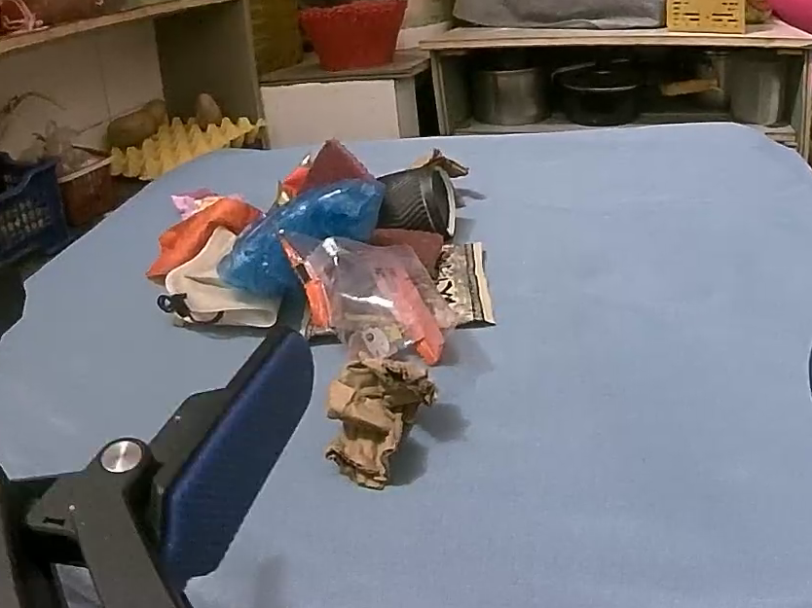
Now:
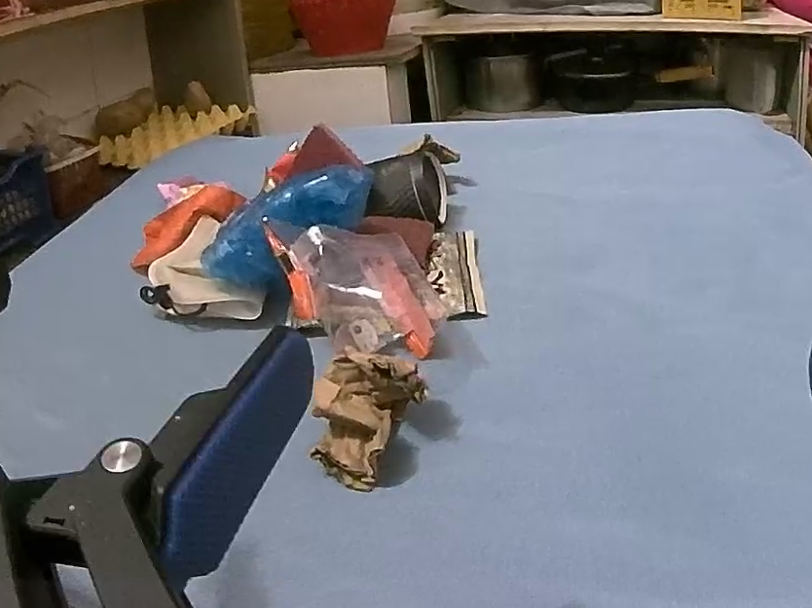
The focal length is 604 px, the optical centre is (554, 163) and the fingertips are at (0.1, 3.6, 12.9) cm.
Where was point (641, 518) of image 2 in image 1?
[645, 515]
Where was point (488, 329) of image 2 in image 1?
[495, 336]
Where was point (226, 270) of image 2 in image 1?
[243, 280]
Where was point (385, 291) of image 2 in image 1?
[396, 300]
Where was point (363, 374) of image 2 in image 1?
[377, 378]
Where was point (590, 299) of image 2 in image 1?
[596, 306]
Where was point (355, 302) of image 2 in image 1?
[368, 310]
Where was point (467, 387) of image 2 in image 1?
[475, 391]
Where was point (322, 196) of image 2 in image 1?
[336, 209]
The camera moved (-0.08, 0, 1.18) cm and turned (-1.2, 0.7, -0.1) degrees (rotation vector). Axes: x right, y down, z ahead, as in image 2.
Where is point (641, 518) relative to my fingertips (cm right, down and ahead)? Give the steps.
Same point in image 1: (645, 515)
Lens distortion: large, but it has little effect on this depth
Without the rotation = (645, 515) rotated by (1.2, -0.7, 0.1) degrees = (636, 498)
Disparity in y = 498 - 518 = -20 px
Pixels from centre = 498 - 163 = 335 px
Depth = (focal length * move down - pixels from centre * move ahead) / disparity = (604 * 0 - 335 * 1.18) / (-20) = (0 - 395.3) / (-20) = -395.3 / (-20) = 19.8 cm
Right of the camera: about 3.3 cm
Down from the camera: about 13.4 cm
Offset = (right, down, depth) - fingertips = (3.3, 13.4, 19.8) - (0.1, 3.6, 12.9) = (3.2, 9.8, 6.9) cm
Between the fingers? no
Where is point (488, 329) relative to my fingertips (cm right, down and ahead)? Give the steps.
Same point in image 1: (495, 336)
Lens distortion: small
Without the rotation = (495, 336) rotated by (1.2, -0.7, 0.1) degrees = (488, 322)
Disparity in y = 322 - 329 = -7 px, too small to triangulate
Estimated depth: about 32.7 cm
Right of the camera: about -3.7 cm
Down from the camera: about 9.3 cm
Offset = (right, down, depth) - fingertips = (-3.7, 9.3, 32.7) - (0.1, 3.6, 12.9) = (-3.8, 5.7, 19.8) cm
Between the fingers? no
